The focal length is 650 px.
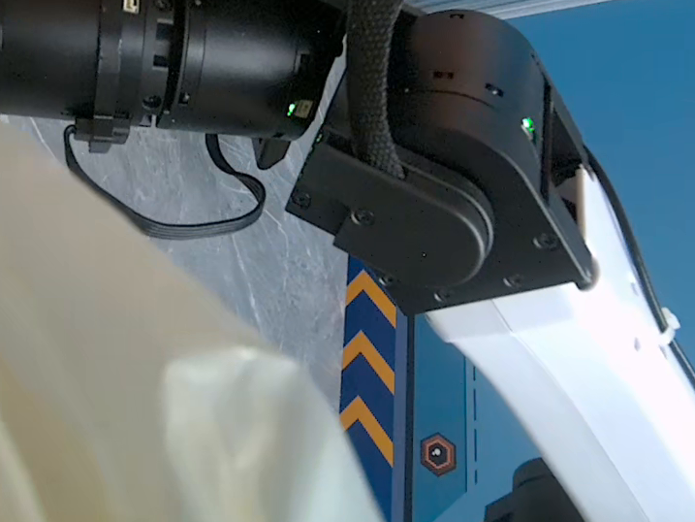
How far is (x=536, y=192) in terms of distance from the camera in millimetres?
188

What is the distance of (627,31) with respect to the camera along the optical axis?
38.20 inches

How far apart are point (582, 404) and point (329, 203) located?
0.378ft

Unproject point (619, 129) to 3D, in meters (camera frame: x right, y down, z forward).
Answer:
(0.342, -0.169, 0.943)

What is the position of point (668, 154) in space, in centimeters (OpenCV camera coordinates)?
(38.6, -13.3, 92.1)

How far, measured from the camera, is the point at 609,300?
8.91 inches

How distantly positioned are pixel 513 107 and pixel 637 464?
133mm

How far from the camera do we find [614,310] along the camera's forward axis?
0.748 feet

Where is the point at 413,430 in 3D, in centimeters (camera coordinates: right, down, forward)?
(7.1, 19.7, 92.4)

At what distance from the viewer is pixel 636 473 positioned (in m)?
0.27

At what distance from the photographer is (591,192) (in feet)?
0.74

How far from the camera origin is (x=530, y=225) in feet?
0.64

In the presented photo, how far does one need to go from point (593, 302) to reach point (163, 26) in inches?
5.85

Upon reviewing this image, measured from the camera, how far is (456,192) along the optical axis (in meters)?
0.18

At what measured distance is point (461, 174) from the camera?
0.18 meters

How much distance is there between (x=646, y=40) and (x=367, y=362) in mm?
553
